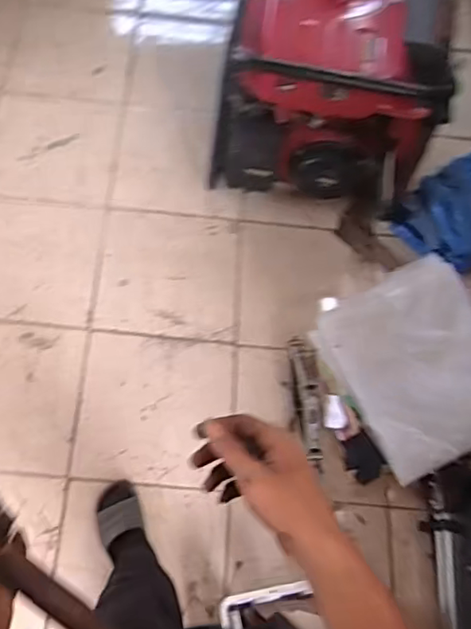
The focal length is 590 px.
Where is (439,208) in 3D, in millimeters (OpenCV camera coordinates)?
(568, -295, 1740)

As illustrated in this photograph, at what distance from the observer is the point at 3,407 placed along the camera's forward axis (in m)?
1.482

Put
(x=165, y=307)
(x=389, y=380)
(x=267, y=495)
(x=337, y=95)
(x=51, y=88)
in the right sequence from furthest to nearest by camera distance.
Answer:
(x=51, y=88) > (x=165, y=307) > (x=337, y=95) > (x=389, y=380) > (x=267, y=495)

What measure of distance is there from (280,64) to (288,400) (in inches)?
32.20

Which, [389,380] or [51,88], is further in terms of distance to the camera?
[51,88]

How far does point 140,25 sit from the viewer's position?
6.736ft

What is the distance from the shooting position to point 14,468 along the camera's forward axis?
140.3cm

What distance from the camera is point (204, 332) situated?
5.420 feet

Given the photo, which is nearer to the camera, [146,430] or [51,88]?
[146,430]

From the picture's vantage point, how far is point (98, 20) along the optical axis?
2.005 m

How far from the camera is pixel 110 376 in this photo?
1.547m

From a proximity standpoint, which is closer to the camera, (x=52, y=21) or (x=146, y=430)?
(x=146, y=430)

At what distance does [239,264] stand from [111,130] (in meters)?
0.586

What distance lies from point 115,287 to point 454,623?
3.790ft

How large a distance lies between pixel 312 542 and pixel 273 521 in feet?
0.106

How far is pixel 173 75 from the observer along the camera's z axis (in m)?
2.015

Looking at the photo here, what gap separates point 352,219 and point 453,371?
0.633 meters

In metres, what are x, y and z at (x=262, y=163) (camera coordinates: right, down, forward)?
(0.070, -0.425, 1.712)

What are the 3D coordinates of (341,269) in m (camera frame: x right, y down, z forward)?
(0.315, -0.132, 1.829)

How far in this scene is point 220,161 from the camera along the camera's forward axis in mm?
1728

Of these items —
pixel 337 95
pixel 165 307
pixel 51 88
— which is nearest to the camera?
pixel 337 95

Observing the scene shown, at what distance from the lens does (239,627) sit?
4.070 feet

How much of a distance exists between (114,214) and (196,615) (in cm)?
110.8
